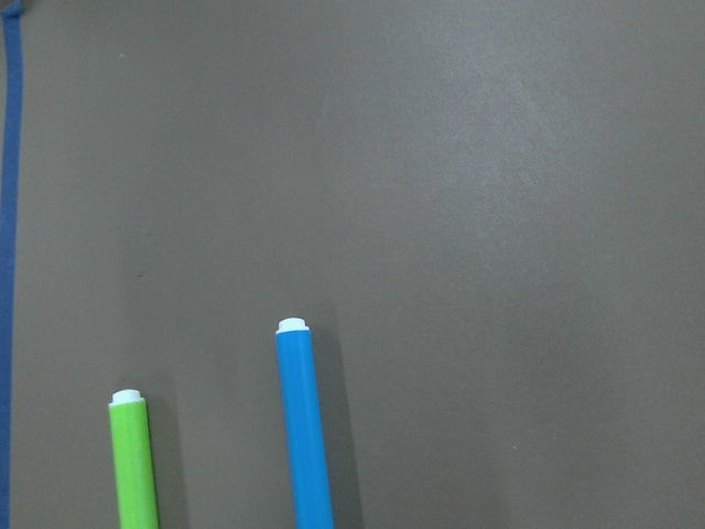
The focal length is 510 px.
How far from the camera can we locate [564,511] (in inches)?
8.09

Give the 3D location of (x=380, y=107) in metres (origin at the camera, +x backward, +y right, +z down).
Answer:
(-0.257, 0.014, -0.079)

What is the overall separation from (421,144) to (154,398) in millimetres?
177

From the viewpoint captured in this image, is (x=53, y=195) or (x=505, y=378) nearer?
(x=505, y=378)

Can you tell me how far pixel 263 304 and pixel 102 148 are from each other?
129 mm

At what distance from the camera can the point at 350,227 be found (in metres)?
0.245

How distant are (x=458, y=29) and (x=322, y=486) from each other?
0.750 feet

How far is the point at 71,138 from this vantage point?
28.0 centimetres

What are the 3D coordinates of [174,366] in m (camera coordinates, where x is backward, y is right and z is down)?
(-0.242, -0.085, 0.049)

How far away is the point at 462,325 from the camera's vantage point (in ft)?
0.747

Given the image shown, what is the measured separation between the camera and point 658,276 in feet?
0.723

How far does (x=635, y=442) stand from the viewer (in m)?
0.207

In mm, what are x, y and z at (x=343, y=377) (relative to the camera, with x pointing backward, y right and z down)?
(-230, -4, 52)

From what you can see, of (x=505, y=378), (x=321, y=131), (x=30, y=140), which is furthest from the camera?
(x=30, y=140)

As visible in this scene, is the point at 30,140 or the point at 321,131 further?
the point at 30,140

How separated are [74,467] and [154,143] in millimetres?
166

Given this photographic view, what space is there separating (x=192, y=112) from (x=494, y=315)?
18.8 cm

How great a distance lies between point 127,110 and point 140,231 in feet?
0.235

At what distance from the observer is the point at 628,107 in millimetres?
239

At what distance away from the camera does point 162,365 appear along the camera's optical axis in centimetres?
24.3

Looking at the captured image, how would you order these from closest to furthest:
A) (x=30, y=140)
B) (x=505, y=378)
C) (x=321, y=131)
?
(x=505, y=378)
(x=321, y=131)
(x=30, y=140)

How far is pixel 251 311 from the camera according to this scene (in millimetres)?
243
